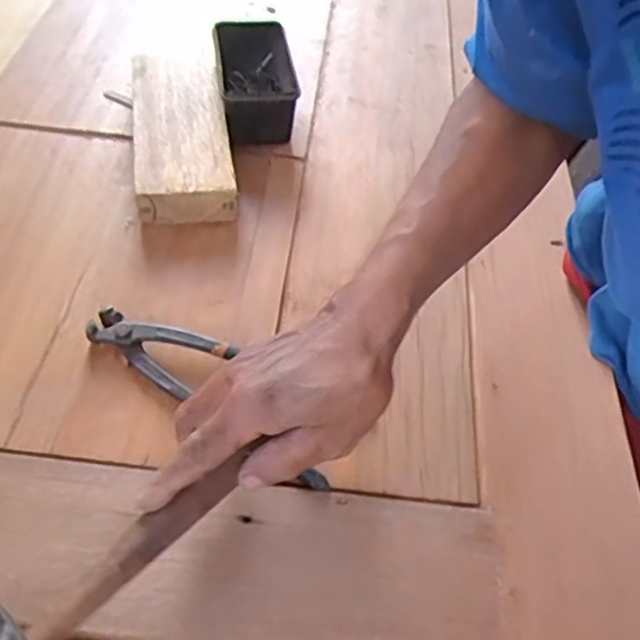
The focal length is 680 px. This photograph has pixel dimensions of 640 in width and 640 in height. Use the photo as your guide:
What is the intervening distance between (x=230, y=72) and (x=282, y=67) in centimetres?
6.6

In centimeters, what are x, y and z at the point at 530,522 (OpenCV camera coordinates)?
(14.1, 13.6, 45.9)

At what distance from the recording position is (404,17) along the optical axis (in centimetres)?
91.2

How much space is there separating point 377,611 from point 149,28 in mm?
749

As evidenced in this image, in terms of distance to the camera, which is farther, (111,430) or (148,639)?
(111,430)

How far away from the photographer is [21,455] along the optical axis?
0.460 m

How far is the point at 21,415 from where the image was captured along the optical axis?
47.8 cm

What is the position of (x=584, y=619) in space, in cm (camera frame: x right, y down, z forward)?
(16.2, 18.3, 41.9)

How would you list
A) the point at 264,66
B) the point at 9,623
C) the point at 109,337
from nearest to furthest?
the point at 9,623 < the point at 109,337 < the point at 264,66

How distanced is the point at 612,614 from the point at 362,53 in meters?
0.676

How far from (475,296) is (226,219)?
23.5cm

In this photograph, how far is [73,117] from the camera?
730mm

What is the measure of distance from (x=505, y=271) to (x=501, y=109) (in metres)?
0.209

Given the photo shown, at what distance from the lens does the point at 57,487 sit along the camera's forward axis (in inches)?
17.49

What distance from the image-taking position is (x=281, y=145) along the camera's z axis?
699 mm

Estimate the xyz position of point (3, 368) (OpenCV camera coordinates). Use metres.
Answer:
(-0.234, 0.036, 0.506)

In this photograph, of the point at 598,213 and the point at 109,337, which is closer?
the point at 109,337

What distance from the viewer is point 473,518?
0.456 metres

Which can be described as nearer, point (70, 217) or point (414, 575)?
point (414, 575)

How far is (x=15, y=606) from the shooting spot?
15.57 inches

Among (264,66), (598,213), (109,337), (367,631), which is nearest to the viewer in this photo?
(367,631)

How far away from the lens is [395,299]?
0.404 meters

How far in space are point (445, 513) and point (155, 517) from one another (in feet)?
0.627
